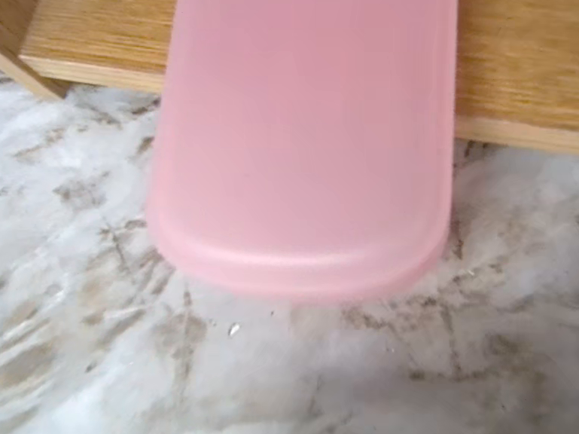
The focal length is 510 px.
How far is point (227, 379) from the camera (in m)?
0.150
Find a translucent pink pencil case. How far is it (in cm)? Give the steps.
Pixel: (306, 117)
Edges: (171, 40), (455, 60)
Apparent size = sqrt((455 - 171)**2 + (60 - 40)**2) = 285 px
Real size ~ 7.1 cm
Depth = focal length * real size / apparent size = 510 * 7.1 / 285 = 12.7 cm
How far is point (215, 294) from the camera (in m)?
0.157
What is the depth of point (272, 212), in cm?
11.7
